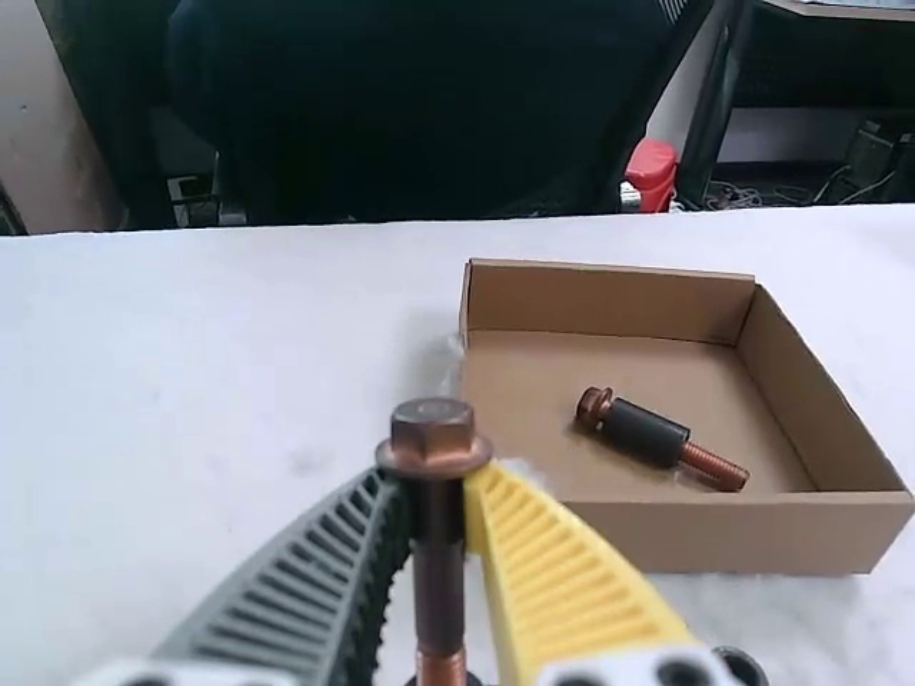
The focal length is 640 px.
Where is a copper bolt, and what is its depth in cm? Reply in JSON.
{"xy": [639, 432], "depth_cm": 27.3}
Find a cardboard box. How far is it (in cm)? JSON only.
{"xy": [696, 346], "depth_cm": 33.4}
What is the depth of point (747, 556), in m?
0.226
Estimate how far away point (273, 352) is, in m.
0.332
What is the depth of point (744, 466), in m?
0.268
